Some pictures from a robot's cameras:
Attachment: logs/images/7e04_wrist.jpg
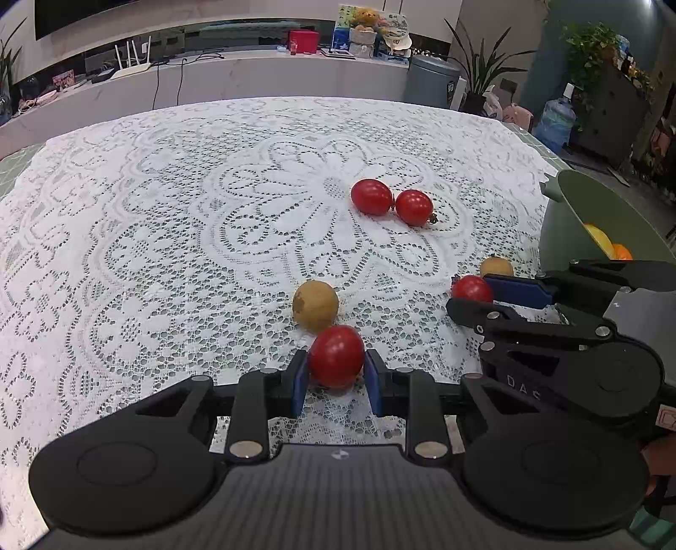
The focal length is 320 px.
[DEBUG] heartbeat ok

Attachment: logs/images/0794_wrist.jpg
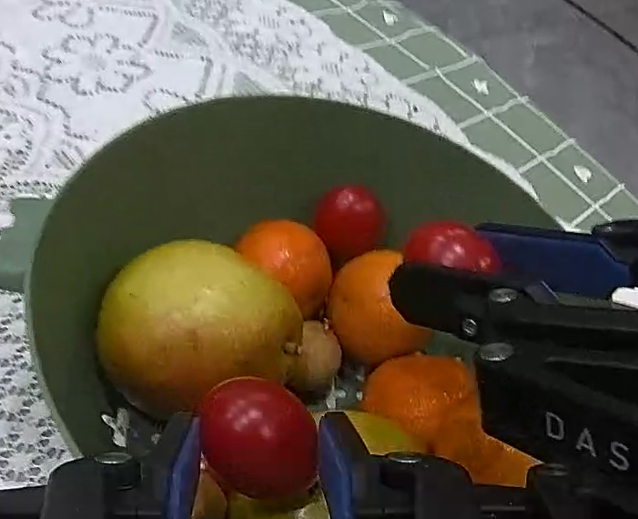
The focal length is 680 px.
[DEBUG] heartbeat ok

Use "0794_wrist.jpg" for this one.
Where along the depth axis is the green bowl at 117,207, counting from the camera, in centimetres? The depth of the green bowl at 117,207 is 22.1 cm.
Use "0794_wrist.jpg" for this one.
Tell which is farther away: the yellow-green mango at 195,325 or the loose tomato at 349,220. Out of the yellow-green mango at 195,325 and the loose tomato at 349,220, the one further from the camera is the loose tomato.
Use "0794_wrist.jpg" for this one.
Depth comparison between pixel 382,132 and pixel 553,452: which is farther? Depth comparison of pixel 382,132 and pixel 553,452: the farther is pixel 382,132.
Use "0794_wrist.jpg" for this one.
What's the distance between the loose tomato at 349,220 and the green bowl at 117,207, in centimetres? The distance of the loose tomato at 349,220 from the green bowl at 117,207 is about 9.4 cm.
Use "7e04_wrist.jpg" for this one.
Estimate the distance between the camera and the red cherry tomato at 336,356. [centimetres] In camera coordinates, the red cherry tomato at 336,356 has a depth of 14.0 cm.
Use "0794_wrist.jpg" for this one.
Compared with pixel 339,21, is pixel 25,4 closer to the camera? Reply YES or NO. YES
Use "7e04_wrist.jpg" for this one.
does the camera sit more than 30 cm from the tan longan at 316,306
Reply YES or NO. NO
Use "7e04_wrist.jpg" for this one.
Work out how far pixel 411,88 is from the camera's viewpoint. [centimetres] The distance between the lens and pixel 411,88 is 131.9 cm.
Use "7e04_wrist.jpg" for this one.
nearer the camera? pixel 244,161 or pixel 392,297 Of the two, pixel 244,161 and pixel 392,297, the one nearest the camera is pixel 392,297.
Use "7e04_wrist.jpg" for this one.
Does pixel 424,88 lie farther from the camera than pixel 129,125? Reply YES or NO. YES
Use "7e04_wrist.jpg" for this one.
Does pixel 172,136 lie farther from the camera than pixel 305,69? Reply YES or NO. NO
